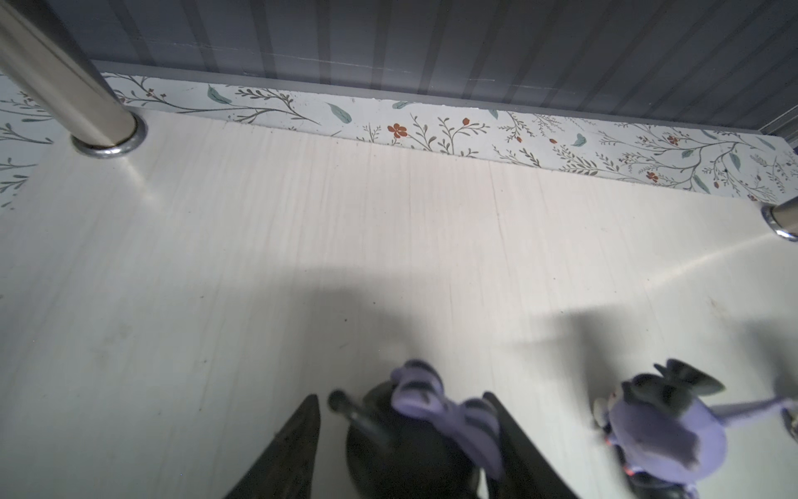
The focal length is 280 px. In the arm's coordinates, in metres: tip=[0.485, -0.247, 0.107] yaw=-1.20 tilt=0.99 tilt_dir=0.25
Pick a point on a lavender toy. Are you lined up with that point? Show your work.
Lavender toy: pixel (431, 406)
Spot straight below the gripper: (397, 411)
Gap right in the image ≈ 0.002 m
Gap up in the image ≈ 0.000 m
Image right, in the arm's axes = (cos(yaw), sin(yaw)) = (cos(-1.20), sin(-1.20)) = (0.362, -0.932)
Image up, in the arm's axes = (-sin(yaw), cos(yaw)) = (0.932, 0.362)
Move = gap right × image right + gap up × image up = 0.002 × (0.362, -0.932) + 0.000 × (0.932, 0.362) = (0.001, -0.002) m
New position = tip + move = (0.485, -0.247) + (0.001, -0.002) = (0.486, -0.249) m
Distance to move = √(0.001² + (-0.002)²) = 0.002 m
Lined up (within 0.02 m)? 0.002 < 0.02, so yes
